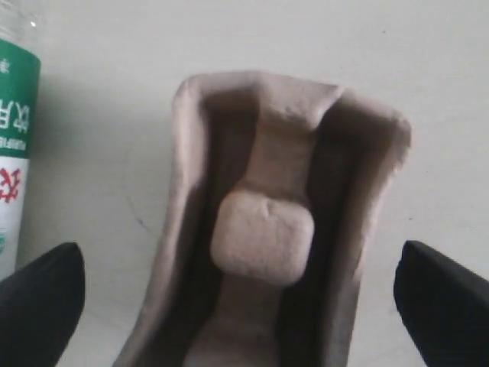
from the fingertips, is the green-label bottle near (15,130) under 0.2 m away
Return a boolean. true
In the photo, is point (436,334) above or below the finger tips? below
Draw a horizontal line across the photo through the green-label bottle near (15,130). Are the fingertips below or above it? below
